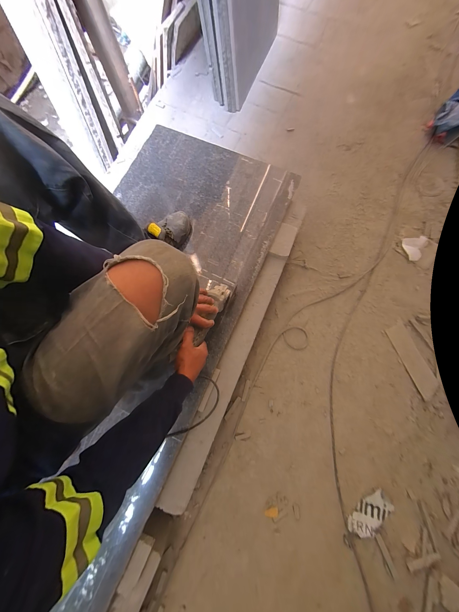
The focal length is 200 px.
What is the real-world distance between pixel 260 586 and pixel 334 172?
1712mm

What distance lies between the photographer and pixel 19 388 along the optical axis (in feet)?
0.914

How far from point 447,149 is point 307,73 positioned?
832 mm

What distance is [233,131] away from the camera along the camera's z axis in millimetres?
1051

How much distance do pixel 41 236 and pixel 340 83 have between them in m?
1.618

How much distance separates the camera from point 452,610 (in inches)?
26.16

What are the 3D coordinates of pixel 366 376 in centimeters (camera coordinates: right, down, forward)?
(55.9, 28.9, 82.7)

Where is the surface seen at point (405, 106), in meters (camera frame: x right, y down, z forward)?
(0.954, -1.078, 1.093)

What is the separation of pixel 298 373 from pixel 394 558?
0.689 m

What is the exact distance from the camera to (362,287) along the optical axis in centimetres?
89.8

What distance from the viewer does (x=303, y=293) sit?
89.9 cm

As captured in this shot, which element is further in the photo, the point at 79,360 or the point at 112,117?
the point at 112,117

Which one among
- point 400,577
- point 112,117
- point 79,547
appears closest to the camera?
point 79,547

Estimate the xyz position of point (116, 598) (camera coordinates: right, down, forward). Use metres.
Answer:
(-0.325, 0.844, 0.584)

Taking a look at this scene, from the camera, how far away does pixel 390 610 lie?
2.236ft

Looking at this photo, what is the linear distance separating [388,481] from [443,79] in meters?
1.983

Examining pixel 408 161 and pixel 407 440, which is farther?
pixel 408 161

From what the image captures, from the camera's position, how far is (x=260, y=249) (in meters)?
0.737

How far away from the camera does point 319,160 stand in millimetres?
1028

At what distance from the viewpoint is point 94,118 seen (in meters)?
0.971

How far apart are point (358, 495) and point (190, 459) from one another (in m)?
0.643

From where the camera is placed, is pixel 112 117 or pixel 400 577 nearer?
pixel 400 577

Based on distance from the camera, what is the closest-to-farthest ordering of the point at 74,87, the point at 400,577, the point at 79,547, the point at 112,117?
the point at 79,547, the point at 400,577, the point at 74,87, the point at 112,117
